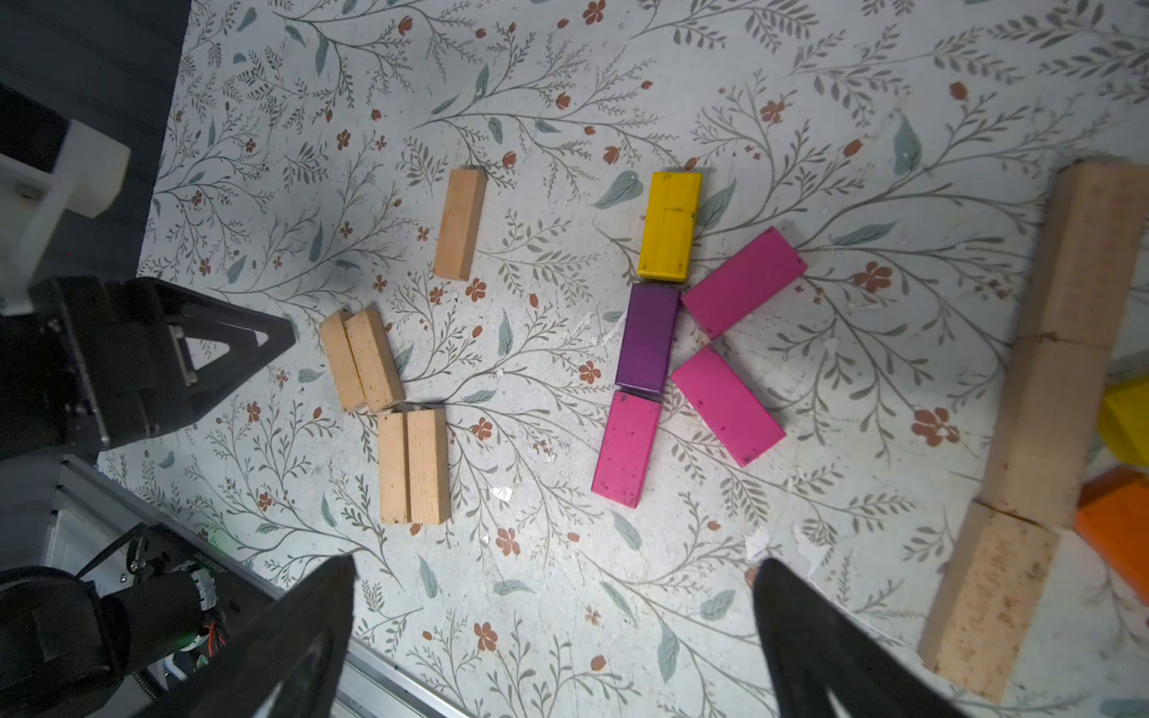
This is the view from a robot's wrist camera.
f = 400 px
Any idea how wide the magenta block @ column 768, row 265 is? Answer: About 3.0 centimeters.
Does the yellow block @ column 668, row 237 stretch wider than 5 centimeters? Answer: No
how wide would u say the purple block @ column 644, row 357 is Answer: 2.8 centimeters
